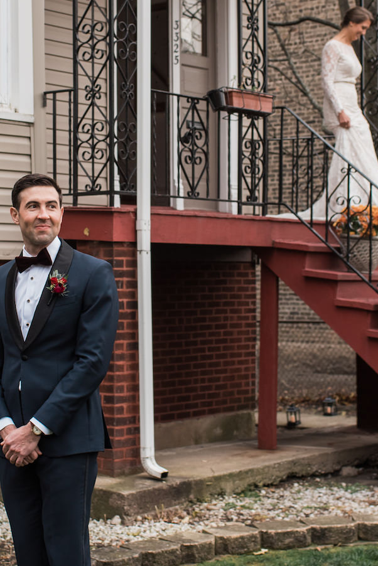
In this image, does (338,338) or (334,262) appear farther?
(338,338)

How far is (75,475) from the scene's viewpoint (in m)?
4.13

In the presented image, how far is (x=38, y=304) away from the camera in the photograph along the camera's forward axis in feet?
13.5

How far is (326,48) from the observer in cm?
951

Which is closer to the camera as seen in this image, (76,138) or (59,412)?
(59,412)

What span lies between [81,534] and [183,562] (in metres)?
2.29

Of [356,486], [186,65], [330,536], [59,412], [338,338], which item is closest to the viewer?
[59,412]

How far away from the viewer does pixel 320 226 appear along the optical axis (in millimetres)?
9423

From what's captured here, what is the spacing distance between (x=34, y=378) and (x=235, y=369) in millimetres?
6578

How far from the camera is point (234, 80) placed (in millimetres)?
10769

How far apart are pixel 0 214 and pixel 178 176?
252cm

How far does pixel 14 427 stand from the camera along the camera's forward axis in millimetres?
4100

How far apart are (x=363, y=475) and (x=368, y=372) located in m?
1.38

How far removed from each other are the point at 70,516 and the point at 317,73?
1515 centimetres

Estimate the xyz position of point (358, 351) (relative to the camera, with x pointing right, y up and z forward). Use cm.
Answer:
(123, -49, 862)

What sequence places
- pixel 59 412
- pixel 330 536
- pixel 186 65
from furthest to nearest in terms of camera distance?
pixel 186 65 → pixel 330 536 → pixel 59 412

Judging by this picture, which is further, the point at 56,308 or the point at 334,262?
the point at 334,262

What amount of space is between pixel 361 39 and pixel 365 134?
5.44 feet

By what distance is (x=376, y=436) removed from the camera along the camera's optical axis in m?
10.2

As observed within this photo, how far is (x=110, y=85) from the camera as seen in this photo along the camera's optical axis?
309 inches

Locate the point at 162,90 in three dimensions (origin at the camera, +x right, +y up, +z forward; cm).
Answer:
(-22, 164, 975)

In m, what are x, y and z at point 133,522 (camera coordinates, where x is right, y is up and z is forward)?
(-0.35, -1.46, 7.33)

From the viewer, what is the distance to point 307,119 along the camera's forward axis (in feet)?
61.6
